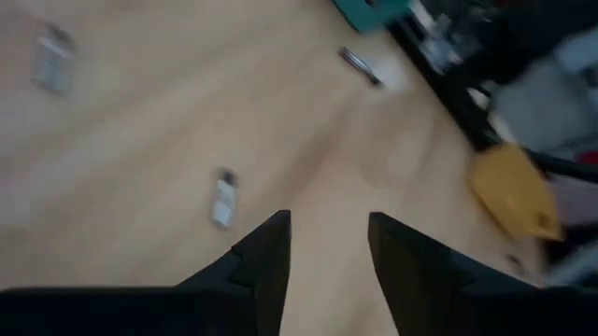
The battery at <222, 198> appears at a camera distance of 229 mm.
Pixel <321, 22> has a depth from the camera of 386 mm.
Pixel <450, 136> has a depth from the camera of 495 mm.
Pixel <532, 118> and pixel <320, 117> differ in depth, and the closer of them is pixel <320, 117>.
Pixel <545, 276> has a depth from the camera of 532 mm.
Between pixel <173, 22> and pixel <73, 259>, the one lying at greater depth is pixel <173, 22>.
